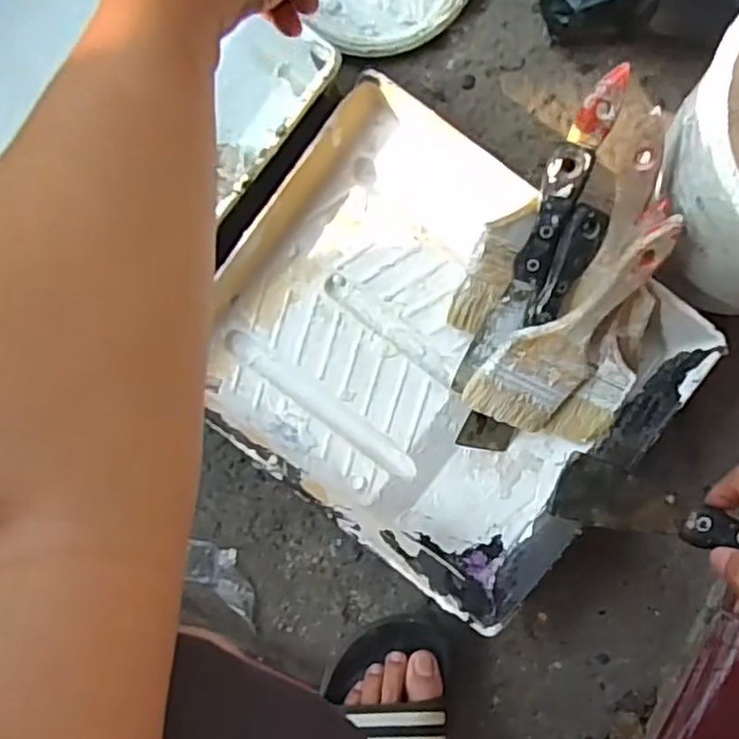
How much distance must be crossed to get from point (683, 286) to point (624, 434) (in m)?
0.122

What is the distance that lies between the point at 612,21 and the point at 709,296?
22.4cm

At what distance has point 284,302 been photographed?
0.562m

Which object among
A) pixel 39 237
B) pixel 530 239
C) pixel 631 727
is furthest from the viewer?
pixel 631 727

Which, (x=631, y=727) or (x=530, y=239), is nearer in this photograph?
(x=530, y=239)

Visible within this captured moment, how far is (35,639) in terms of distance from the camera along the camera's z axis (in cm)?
14.7

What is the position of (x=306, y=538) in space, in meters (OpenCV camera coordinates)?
(-0.054, 0.151, 0.595)

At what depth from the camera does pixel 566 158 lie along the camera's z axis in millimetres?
462

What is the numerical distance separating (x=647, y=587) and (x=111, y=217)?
0.524 m

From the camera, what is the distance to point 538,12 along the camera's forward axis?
58.6 cm

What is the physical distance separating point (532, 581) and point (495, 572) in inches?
2.38

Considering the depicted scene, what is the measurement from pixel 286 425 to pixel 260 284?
0.377 feet

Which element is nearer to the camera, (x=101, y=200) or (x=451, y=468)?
(x=101, y=200)

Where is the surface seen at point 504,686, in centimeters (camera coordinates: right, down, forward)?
(11.8, 27.8, 56.4)

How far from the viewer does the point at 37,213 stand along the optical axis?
198mm

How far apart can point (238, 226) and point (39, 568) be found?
1.318 ft

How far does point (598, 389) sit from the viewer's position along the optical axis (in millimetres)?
526

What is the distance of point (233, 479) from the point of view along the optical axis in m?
0.605

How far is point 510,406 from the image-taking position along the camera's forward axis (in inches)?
20.77

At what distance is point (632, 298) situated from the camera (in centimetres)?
49.8

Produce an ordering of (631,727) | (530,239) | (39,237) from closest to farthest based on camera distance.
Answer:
(39,237) < (530,239) < (631,727)

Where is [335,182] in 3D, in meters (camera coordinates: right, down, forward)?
(-0.025, -0.145, 0.555)

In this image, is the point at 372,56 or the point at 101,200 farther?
the point at 372,56
